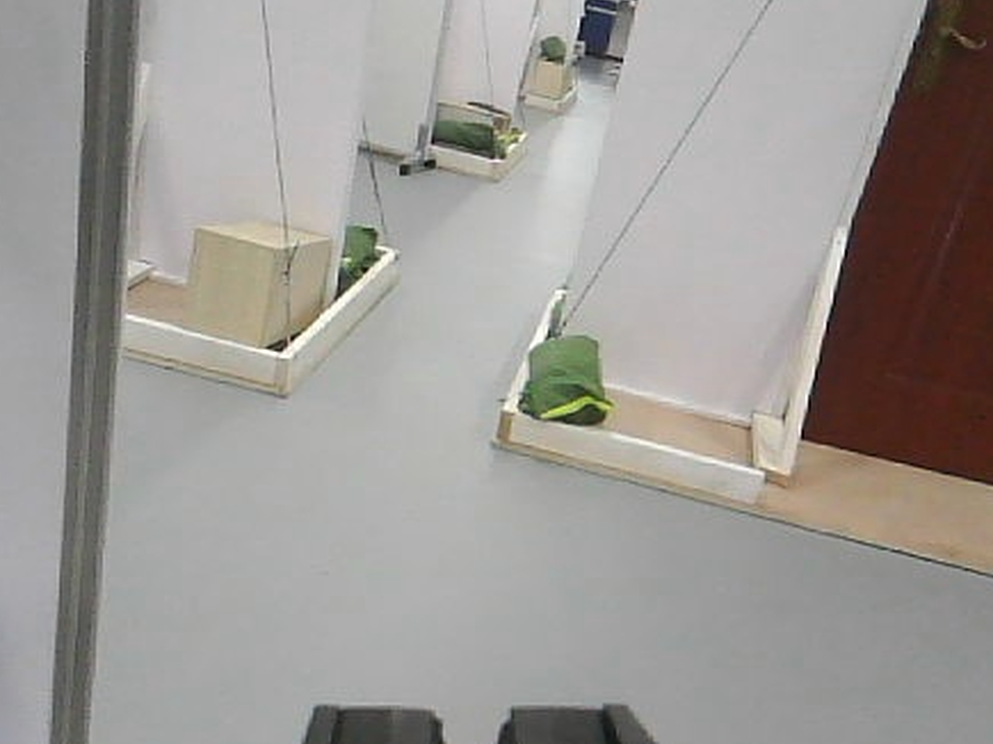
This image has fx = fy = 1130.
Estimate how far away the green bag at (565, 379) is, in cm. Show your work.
True size ≈ 17.4 cm
Opposite edges: (528, 379), (601, 379)
Size in pixels = 601 − 528 = 73 px
Distance from the camera = focal length × true size / size in pixels = 1130 × 17.4 / 73 = 269.3 cm
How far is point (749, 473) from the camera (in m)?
2.540
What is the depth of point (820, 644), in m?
2.074
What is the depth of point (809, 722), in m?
1.849
